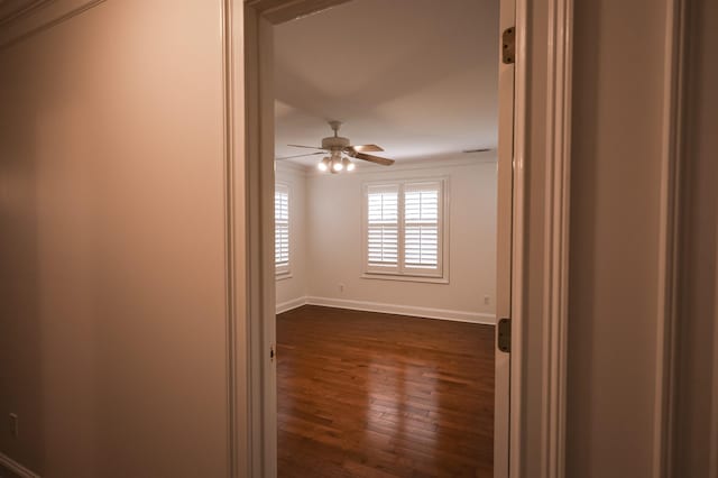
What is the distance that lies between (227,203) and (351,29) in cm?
128

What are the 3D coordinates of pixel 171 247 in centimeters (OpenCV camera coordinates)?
(-69, 3, 117)

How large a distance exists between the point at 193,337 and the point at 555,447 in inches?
43.6

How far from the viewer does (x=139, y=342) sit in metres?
1.26

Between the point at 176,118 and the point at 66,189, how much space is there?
0.74 meters

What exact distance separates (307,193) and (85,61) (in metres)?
4.55

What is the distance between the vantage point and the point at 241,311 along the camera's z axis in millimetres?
1026

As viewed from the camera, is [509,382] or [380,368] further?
[380,368]

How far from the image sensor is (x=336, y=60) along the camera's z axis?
204 centimetres

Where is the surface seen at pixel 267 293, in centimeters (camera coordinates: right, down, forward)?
(-31, 19, 110)

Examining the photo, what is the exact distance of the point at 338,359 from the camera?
346cm

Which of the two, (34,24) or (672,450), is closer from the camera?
(672,450)

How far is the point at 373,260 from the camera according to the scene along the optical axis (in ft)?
17.8

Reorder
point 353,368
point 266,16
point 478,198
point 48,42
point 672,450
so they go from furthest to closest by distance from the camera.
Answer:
point 478,198
point 353,368
point 48,42
point 266,16
point 672,450

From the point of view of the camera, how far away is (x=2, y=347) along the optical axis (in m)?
1.74

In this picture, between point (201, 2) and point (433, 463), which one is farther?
point (433, 463)

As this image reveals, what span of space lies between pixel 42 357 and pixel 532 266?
2.17 metres

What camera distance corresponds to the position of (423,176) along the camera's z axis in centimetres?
501

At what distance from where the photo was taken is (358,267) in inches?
219

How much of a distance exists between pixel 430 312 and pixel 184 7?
4725 millimetres

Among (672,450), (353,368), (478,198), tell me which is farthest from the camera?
(478,198)

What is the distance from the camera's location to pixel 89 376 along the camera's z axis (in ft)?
4.64

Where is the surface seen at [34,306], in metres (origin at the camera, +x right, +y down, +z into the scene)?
(-1.59, 0.33, 1.57)
